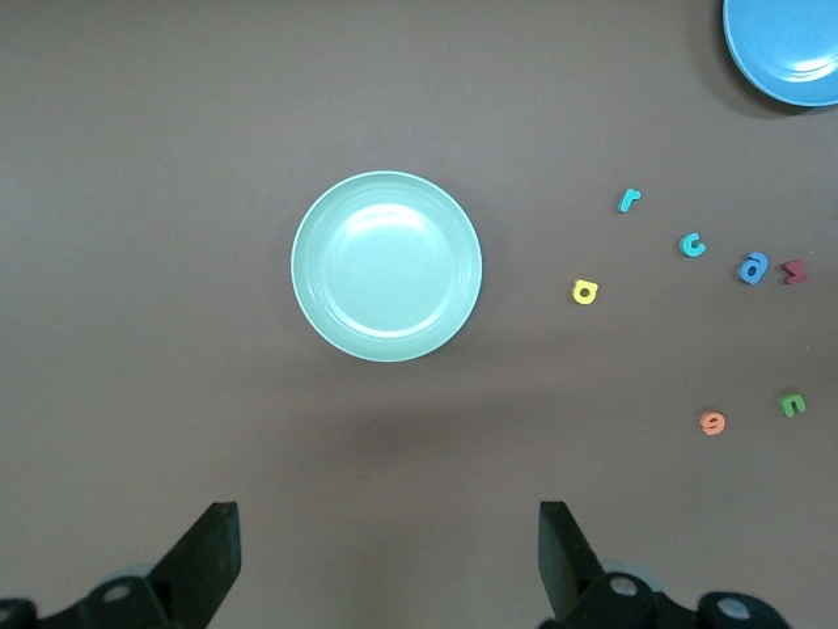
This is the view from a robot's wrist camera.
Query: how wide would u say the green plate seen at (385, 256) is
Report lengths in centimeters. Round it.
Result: It measures about 20 centimeters.
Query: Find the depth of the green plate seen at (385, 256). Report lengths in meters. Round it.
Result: Its depth is about 0.54 meters.
